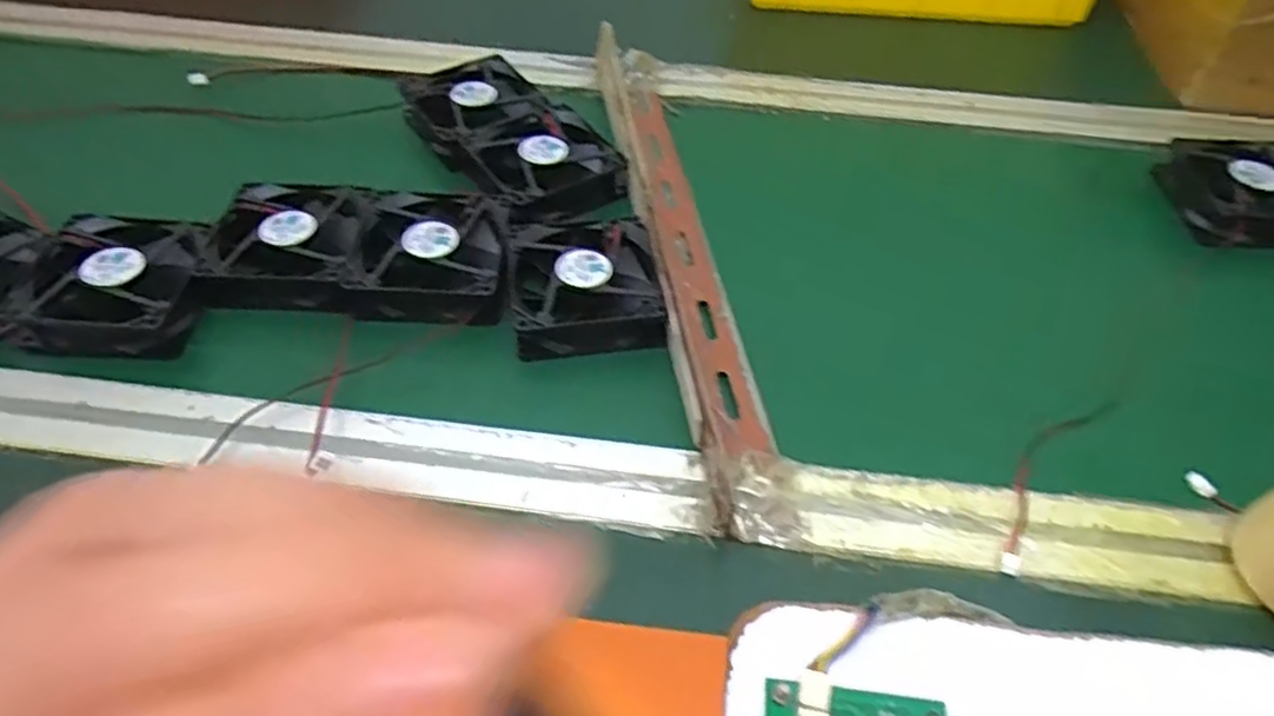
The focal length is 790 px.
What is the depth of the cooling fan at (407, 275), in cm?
44.2
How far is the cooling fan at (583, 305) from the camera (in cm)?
43.4
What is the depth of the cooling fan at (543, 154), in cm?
49.8
